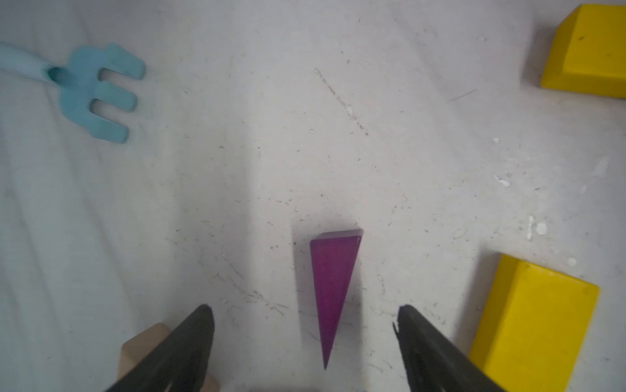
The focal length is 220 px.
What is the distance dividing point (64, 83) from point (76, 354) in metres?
0.221

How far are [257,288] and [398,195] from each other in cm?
10.6

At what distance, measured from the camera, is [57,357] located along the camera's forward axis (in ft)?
0.643

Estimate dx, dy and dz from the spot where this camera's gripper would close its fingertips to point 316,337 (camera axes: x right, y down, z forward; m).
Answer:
(0.005, 0.033, 0.040)

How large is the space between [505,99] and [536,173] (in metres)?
0.038

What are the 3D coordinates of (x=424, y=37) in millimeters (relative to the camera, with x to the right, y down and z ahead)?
(67, -83, 126)

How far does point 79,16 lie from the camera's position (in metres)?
0.206

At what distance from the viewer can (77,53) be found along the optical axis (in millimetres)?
188

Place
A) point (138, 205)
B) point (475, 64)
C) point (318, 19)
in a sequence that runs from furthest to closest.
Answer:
point (138, 205)
point (318, 19)
point (475, 64)

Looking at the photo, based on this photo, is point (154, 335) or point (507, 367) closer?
point (507, 367)

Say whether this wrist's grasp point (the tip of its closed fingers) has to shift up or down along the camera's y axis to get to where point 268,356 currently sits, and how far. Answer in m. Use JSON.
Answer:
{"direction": "down", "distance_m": 0.049}

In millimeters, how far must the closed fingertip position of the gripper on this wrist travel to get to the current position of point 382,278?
53

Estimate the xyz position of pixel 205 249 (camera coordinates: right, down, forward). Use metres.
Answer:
(-0.074, 0.038, 0.159)

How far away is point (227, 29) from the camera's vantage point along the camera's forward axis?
0.162 meters

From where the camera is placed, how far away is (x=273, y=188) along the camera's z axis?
14.7cm

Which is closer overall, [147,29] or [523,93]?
[523,93]

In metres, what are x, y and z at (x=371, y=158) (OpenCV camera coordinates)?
(0.038, -0.019, 0.131)

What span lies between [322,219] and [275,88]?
0.289 ft

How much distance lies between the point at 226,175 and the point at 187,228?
4.9 centimetres

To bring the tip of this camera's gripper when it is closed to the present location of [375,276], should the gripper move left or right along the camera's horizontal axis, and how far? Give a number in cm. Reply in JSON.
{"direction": "right", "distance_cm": 3.9}

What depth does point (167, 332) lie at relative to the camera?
16.3 cm

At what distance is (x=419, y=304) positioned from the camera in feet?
0.397

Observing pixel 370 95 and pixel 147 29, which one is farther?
pixel 147 29

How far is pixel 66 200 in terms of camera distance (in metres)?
0.201

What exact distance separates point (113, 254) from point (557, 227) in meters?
0.294

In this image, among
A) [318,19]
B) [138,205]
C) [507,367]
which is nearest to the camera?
[507,367]

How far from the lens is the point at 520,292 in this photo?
0.317 ft
